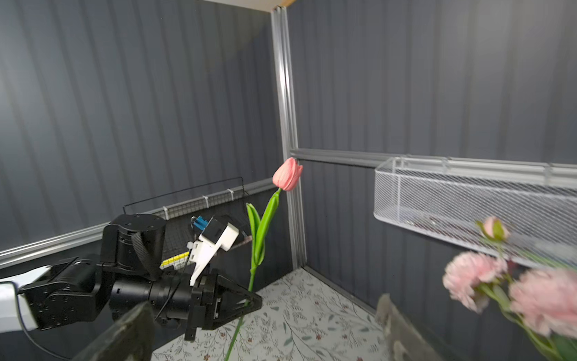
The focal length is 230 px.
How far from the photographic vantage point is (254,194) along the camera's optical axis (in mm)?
847

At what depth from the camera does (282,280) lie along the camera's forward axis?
3.013 feet

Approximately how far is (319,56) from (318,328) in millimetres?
776

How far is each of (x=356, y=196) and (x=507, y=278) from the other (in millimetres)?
438

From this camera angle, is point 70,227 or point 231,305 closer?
point 231,305

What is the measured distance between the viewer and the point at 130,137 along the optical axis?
0.594m

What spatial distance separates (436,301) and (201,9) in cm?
98.4

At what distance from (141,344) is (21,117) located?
68.4 centimetres

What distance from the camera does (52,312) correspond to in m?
0.248

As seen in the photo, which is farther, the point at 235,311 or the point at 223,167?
the point at 223,167

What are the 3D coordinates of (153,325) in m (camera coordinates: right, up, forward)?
(-0.055, -0.054, 0.088)

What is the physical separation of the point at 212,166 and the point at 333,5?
0.559 m

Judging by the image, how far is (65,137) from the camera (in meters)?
0.512

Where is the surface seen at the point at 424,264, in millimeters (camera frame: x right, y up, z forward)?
(340, -198, 608)

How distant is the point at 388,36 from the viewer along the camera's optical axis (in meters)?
0.563

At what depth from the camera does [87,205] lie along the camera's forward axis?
54.9 centimetres

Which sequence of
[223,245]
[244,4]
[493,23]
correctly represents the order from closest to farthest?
[223,245], [493,23], [244,4]

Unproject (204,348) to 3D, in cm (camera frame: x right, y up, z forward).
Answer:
(-25.1, -46.2, 65.9)

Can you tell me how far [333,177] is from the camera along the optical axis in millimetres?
788

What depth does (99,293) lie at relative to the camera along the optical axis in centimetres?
26.9

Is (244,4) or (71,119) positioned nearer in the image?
(71,119)

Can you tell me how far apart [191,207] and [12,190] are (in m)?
0.391

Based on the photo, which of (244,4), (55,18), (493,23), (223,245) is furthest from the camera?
(244,4)
